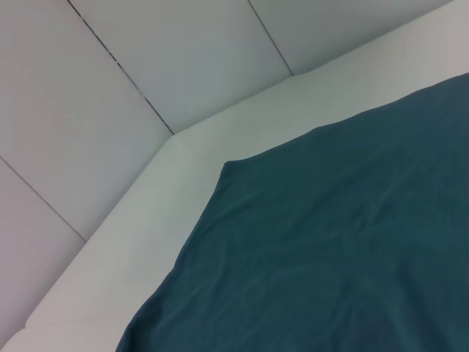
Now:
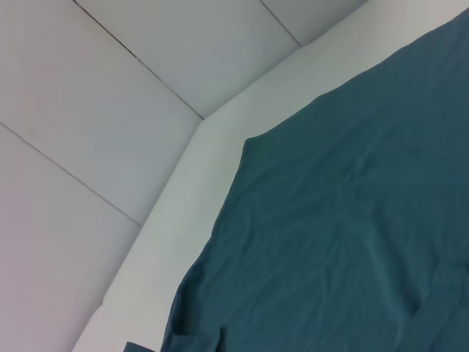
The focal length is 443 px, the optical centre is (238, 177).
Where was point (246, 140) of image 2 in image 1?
[226, 162]
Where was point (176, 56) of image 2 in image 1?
[157, 62]
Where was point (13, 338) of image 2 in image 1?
out of view
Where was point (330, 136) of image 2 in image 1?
[332, 173]
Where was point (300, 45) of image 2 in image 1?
[293, 73]
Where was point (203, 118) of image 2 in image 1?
[173, 133]
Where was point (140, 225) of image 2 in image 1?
[84, 240]
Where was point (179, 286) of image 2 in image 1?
[129, 324]
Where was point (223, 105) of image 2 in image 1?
[199, 123]
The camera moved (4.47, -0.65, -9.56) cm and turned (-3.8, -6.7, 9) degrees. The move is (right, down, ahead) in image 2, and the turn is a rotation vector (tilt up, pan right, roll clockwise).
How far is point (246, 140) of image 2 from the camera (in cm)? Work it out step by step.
Match in image 1: (226, 162)
Lens distortion: small
With the camera's turn undone = (226, 162) rotated by (3.8, 6.7, -9) degrees = (273, 130)
Shift in x = 273 - 246 = 27 px
Pixels from centre = 273 - 238 = 35 px
Depth = (focal length · move right - pixels from centre · move ahead) / shift = (443 · 4.47 - 35 · (-9.56)) / 27 = (1980.21 - (-334.6)) / 27 = 2314.81 / 27 = 85.7 cm
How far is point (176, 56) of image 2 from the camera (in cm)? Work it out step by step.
Match in image 1: (157, 62)
Lens distortion: small
With the camera's turn undone = (157, 62) rotated by (3.8, 6.7, -9) degrees = (189, 43)
Shift in x = 189 - 176 = 13 px
Pixels from centre = 189 - 238 = -49 px
Depth = (focal length · move right - pixels from centre · move ahead) / shift = (443 · 4.47 - (-49) · (-9.56)) / 13 = (1980.21 - 468.44) / 13 = 1511.77 / 13 = 116.3 cm
